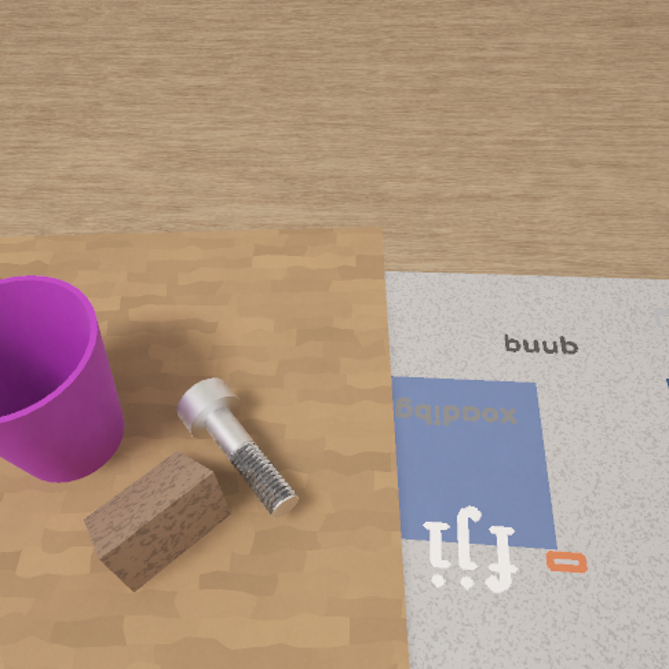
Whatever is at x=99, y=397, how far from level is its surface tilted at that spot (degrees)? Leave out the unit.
81
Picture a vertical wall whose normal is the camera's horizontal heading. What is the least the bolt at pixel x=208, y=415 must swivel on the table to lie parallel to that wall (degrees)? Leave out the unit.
52
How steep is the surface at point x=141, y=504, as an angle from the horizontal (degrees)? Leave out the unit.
45
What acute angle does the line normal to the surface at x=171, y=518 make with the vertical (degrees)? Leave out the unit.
90
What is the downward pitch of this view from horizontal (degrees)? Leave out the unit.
52
